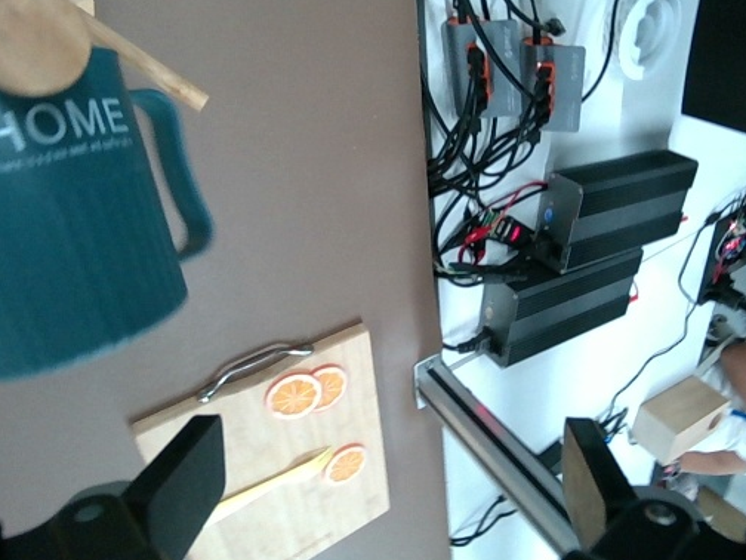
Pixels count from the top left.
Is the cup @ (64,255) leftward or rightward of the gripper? left
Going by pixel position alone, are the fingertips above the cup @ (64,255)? no
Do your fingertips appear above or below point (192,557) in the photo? above
